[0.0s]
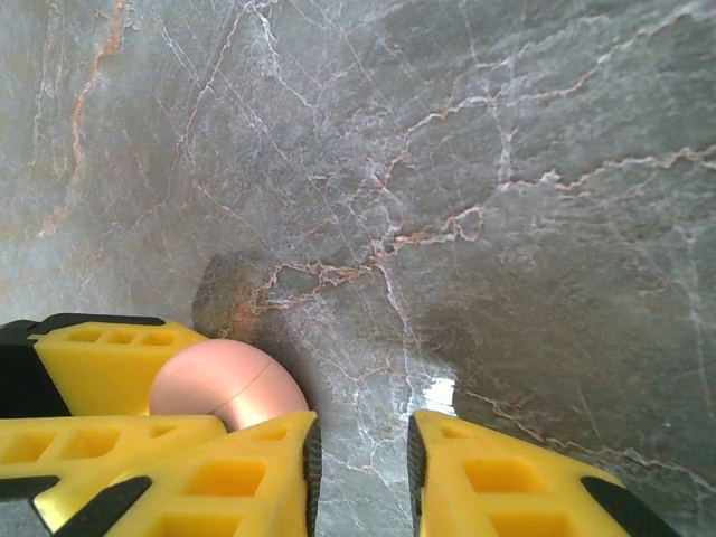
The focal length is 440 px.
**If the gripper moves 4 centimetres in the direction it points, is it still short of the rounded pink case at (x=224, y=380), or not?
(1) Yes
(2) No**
2

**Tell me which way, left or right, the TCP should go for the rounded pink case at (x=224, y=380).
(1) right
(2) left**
2

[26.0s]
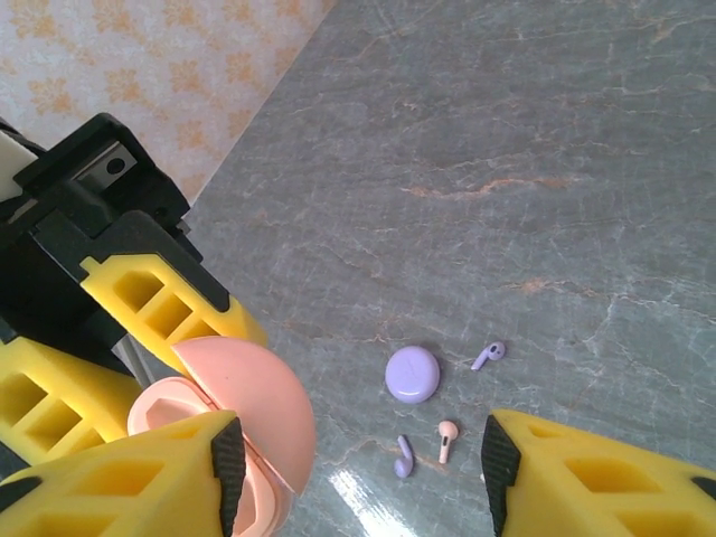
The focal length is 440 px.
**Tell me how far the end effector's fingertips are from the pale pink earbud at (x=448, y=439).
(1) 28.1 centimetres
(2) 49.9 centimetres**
1

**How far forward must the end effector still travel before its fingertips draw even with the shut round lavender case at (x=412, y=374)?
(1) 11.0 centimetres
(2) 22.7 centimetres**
2

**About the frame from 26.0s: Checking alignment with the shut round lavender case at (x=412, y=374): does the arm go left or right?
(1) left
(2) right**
2

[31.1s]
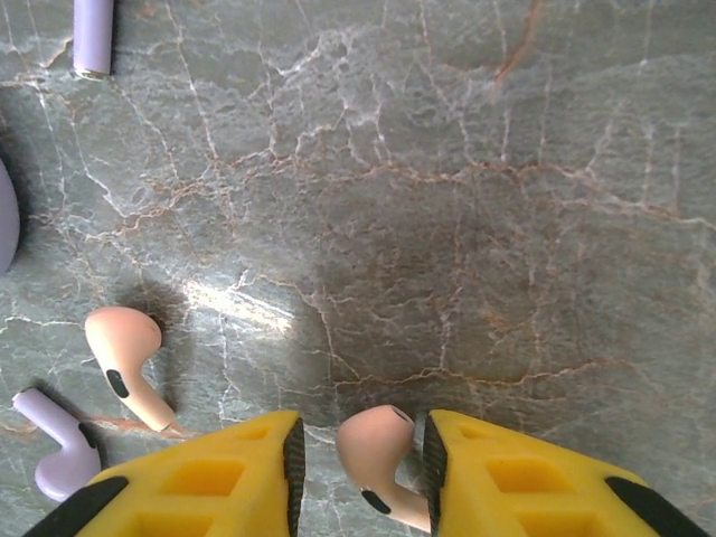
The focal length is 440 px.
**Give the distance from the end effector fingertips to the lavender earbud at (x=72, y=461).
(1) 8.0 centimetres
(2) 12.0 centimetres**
1

